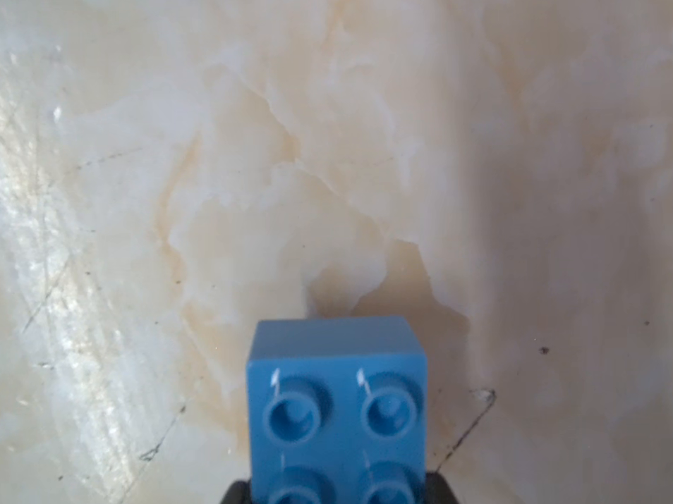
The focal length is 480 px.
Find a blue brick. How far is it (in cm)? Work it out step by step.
Position in the image: (335, 373)
Edges: (252, 496), (421, 496)
Size in the image = 421 - 252 = 169 px
Physical size ~ 3.0 cm
Depth = focal length * physical size / size in the image = 480 * 3.0 / 169 = 8.5 cm
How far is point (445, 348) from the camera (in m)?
0.130
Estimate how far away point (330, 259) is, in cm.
12.1
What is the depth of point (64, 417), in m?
0.117
